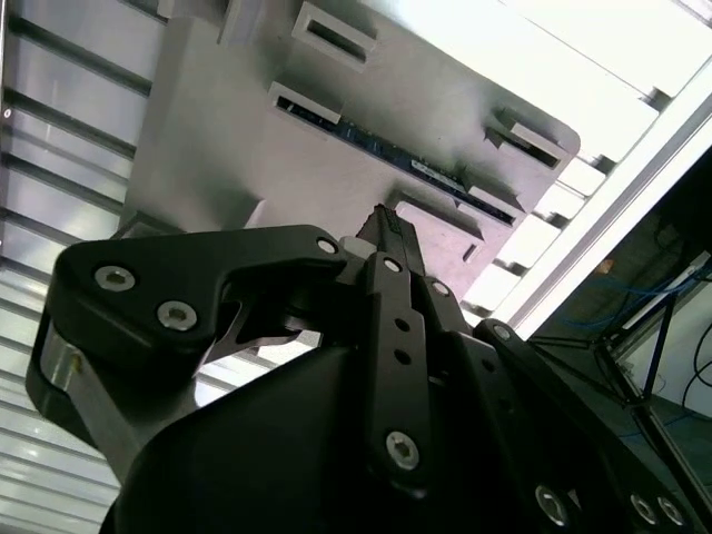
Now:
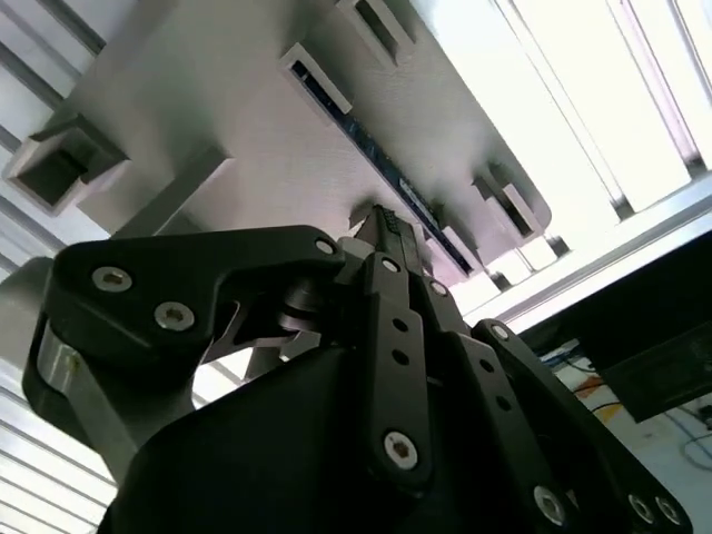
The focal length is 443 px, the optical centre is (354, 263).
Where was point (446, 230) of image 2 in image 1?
[473, 191]
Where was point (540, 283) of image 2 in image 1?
[598, 207]
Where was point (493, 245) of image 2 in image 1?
[532, 187]
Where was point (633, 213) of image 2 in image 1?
[670, 99]
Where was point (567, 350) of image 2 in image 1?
[701, 266]
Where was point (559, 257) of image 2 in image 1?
[607, 175]
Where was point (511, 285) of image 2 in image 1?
[568, 220]
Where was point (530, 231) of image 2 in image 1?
[556, 162]
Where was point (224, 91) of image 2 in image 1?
[236, 146]
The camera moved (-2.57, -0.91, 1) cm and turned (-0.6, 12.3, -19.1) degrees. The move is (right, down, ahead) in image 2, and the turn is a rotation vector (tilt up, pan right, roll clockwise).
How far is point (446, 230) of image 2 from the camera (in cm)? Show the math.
In image 1: (473, 191)
Lens distortion: small
With the camera's turn undone = (473, 191) rotated by (0.6, -12.3, 19.1) degrees = (394, 215)
Shift in x = 394 - 446 = -52 px
Pixels from centre = 394 - 354 = 40 px
Depth = (focal length × move right - pixels from centre × move ahead) / shift = (443 × (-2.57) - 40 × 1) / (-52) = (-1138.51 - 40) / (-52) = -1178.51 / (-52) = 22.7 cm
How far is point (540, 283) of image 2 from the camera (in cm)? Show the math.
In image 1: (598, 207)
Lens distortion: small
With the camera's turn undone = (598, 207) rotated by (0.6, -12.3, 19.1) degrees = (492, 268)
Shift in x = 492 - 540 = -48 px
Pixels from centre = 492 - 354 = 138 px
Depth = (focal length × move right - pixels from centre × move ahead) / shift = (443 × (-2.57) - 138 × 1) / (-48) = (-1138.51 - 138) / (-48) = -1276.51 / (-48) = 26.6 cm
